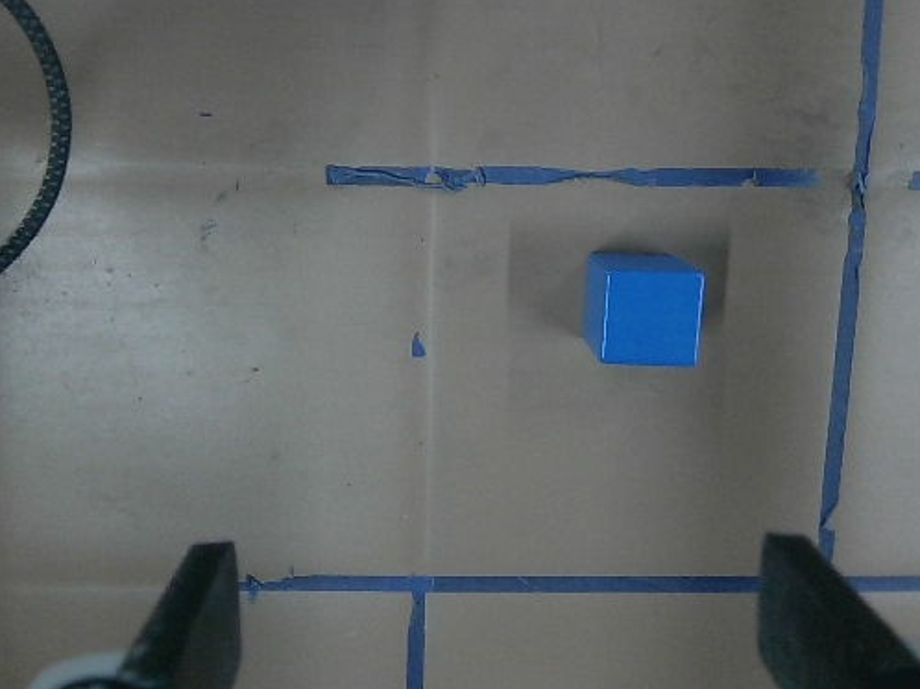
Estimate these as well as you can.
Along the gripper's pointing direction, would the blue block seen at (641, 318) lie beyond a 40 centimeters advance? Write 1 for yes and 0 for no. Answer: 0
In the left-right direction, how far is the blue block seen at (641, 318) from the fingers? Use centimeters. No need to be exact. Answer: 9 centimeters right.
